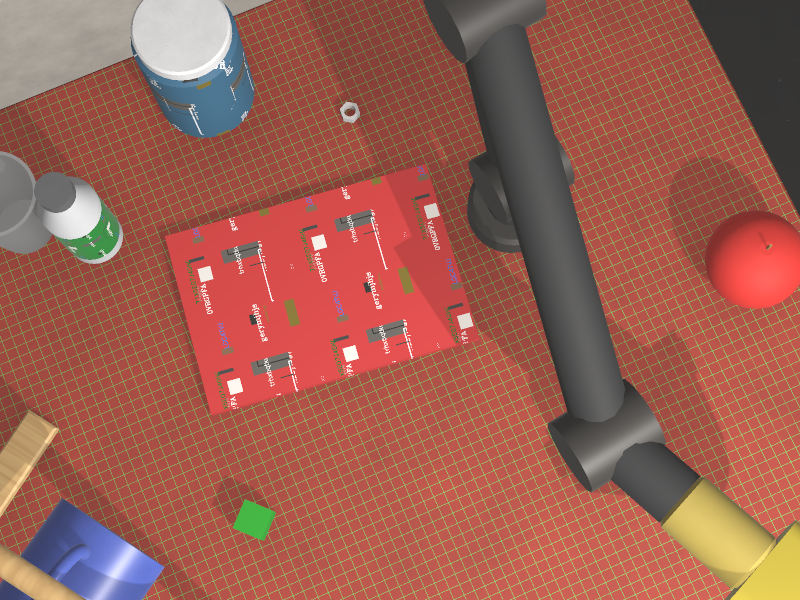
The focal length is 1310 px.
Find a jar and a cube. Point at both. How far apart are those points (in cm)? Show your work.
Jar: at (193, 64), depth ≈ 104.6 cm
Cube: at (254, 520), depth ≈ 109.2 cm
Gap in the image plane ≈ 37.4 cm
Depth gap = 109.2 - 104.6 = 4.6 cm
Total distance = sqrt(gap in the image plane^2 + depth gap^2) = sqrt(37.4^2 + 4.6^2) = 37.7 cm
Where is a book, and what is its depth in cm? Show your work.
Location: (320, 289)
Opposite edges: (188, 326), (452, 251)
Apparent size = sqrt((452 - 188)^2 + (326 - 251)^2) = 274 px
True size ≈ 24.1 cm
Depth = focal length * true size / apparent size = 1310 * 24.1 / 274 = 115.2 cm
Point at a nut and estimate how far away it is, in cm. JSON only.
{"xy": [345, 108], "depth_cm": 119.0}
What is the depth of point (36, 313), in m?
1.156
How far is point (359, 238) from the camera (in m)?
1.159
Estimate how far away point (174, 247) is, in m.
1.158
